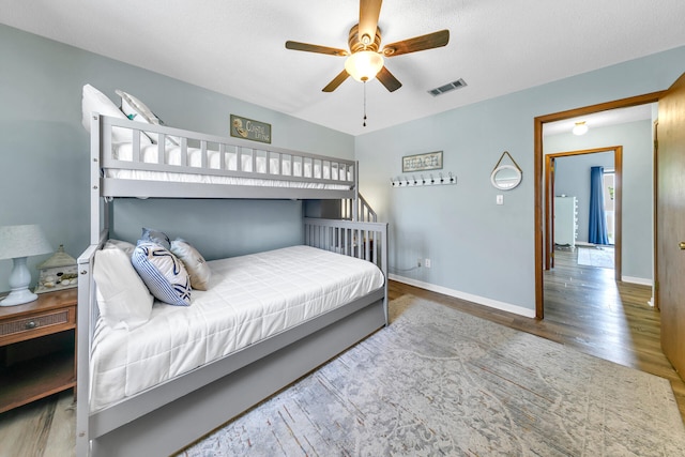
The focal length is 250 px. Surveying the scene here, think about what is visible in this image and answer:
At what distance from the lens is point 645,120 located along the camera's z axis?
11.8 feet

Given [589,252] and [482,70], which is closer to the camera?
[482,70]

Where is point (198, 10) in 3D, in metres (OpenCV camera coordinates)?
(-0.94, -1.42, 1.59)

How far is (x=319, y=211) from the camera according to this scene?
321 cm

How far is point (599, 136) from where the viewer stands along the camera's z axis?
13.1 ft

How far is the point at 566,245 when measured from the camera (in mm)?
6250

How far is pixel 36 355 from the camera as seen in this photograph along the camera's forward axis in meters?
1.70

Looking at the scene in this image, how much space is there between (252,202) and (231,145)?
1112mm

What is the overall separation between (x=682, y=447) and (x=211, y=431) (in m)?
2.32

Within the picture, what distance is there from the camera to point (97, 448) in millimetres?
990

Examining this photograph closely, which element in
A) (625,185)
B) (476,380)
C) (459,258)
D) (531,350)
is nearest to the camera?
(476,380)

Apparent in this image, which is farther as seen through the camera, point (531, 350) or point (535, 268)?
point (535, 268)

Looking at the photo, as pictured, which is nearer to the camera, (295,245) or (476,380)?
(476,380)

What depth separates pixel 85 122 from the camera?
1.68 metres

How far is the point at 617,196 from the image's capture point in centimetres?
387

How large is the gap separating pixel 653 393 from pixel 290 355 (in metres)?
2.27

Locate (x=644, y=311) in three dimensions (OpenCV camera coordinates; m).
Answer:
(3.26, 0.90, 2.65)

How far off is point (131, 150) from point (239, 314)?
1.18 metres

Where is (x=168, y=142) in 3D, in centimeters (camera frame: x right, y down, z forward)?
(-126, -62, 178)

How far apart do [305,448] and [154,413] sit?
723 millimetres

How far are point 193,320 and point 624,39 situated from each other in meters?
3.45

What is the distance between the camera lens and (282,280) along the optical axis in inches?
71.0

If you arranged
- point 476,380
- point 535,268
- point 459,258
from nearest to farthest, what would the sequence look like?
point 476,380, point 535,268, point 459,258
